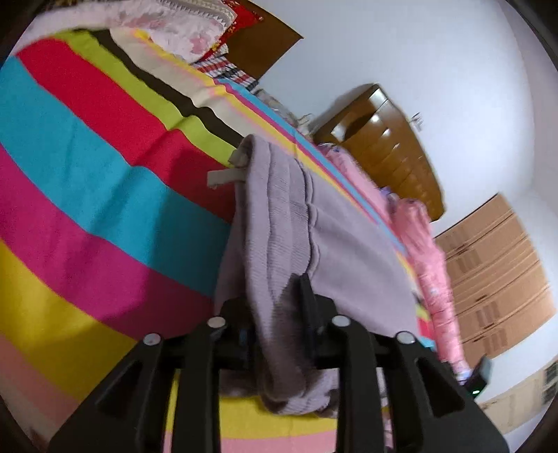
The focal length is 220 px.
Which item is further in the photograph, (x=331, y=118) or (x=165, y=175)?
(x=331, y=118)

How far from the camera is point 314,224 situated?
0.479ft

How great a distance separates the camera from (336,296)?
0.431 feet

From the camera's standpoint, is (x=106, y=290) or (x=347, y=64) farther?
(x=347, y=64)

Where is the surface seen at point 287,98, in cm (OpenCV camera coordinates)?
(7.9, -94.4, 135.5)

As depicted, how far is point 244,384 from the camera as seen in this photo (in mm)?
97

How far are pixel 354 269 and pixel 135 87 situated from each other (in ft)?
0.92

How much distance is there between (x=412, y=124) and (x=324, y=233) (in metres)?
1.91

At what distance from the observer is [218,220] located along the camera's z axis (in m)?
0.17

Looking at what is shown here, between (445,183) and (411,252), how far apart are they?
4.612 ft

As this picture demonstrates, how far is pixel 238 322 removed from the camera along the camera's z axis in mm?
83

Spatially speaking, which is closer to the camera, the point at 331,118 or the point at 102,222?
the point at 102,222

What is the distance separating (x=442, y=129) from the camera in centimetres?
139.4

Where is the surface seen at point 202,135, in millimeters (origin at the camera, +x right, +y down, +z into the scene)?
(-80, -100, 207)

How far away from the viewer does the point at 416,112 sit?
1.32 meters

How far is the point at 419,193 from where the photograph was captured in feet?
5.85

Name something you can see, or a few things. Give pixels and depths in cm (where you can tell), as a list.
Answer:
- wardrobe (495, 275)
- pants (289, 223): 13.2 cm

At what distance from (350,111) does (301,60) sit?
1.677 feet
